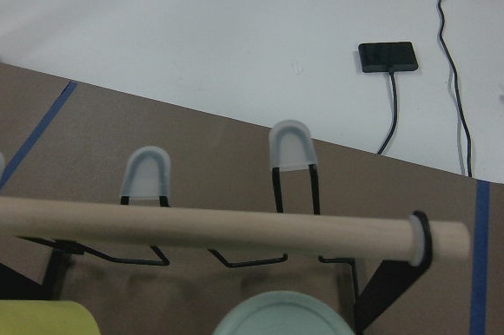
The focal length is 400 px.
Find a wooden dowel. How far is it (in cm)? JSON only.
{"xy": [84, 221], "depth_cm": 14.3}
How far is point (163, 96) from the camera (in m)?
0.533
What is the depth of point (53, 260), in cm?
31.3
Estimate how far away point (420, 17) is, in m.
0.603
